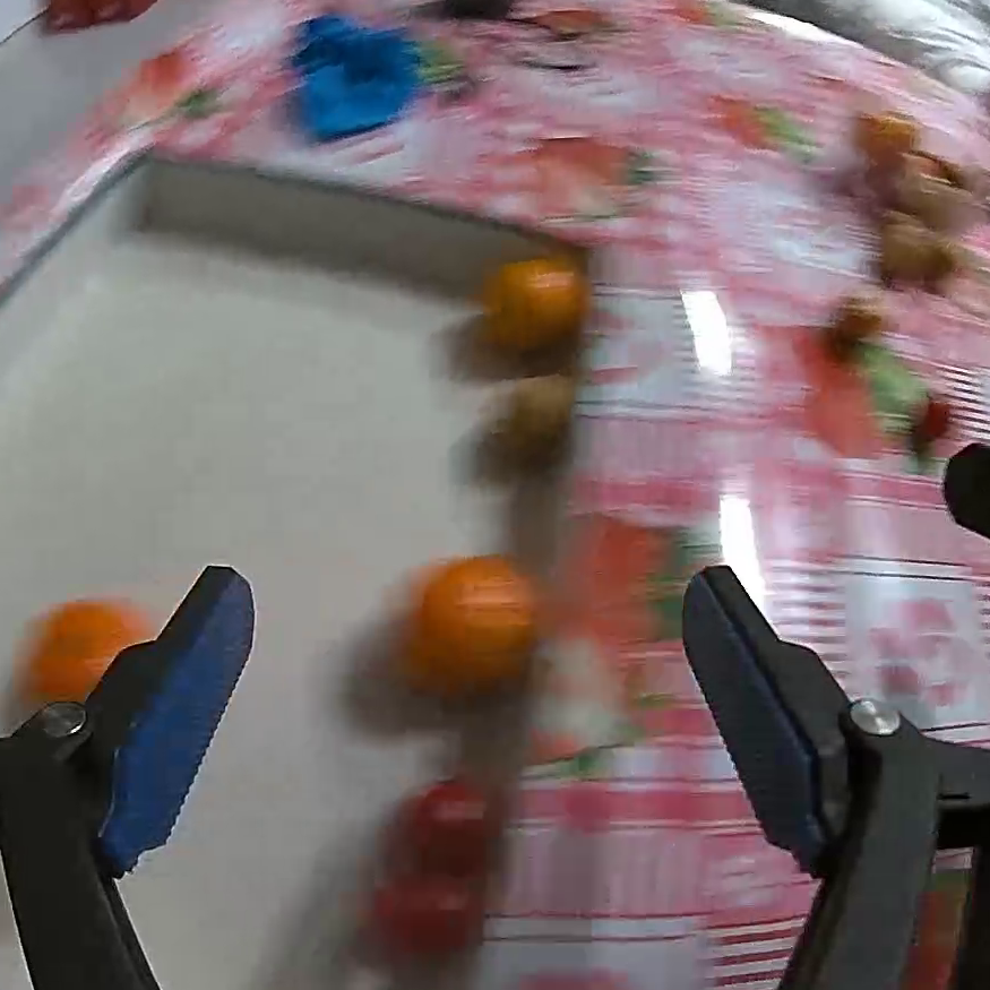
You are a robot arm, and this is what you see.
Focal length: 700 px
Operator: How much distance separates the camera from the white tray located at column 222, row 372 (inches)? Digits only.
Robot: 9.3
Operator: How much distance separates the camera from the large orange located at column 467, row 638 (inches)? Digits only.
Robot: 6.3
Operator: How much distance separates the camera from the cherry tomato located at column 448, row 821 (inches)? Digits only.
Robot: 5.4
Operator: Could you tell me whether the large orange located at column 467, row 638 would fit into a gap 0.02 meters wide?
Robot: No
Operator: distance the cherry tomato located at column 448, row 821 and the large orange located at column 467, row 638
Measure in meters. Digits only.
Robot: 0.045
